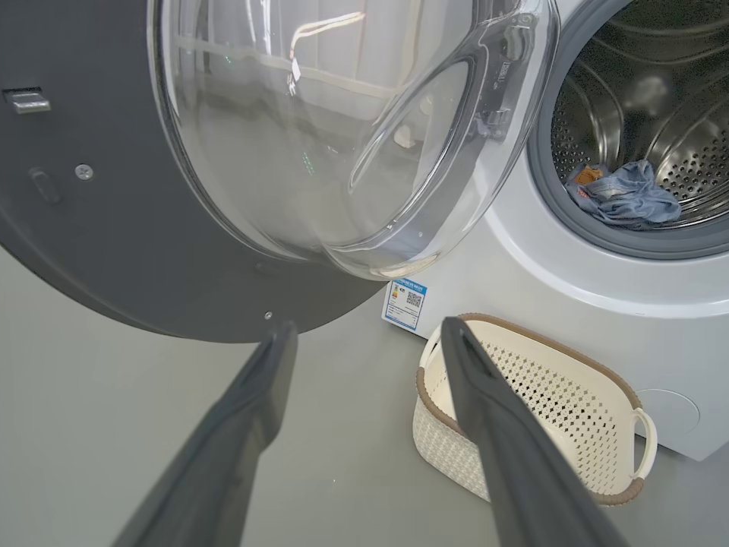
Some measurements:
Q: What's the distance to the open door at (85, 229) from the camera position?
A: Approx. 0.187 m.
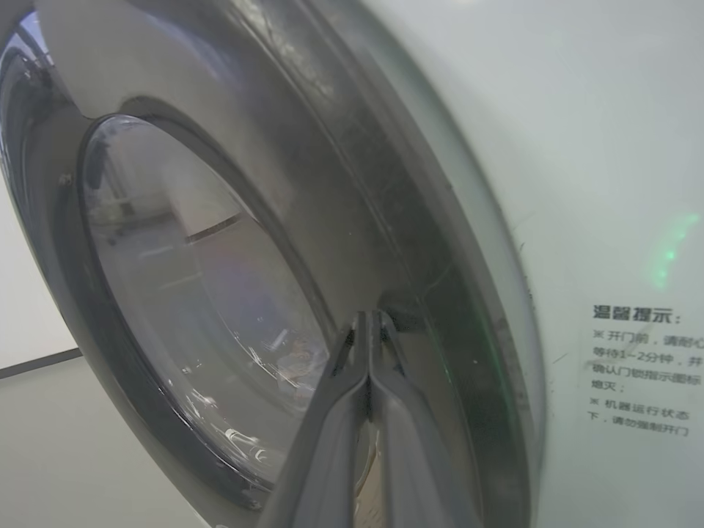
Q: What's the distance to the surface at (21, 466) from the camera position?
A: Approx. 0.840 m.
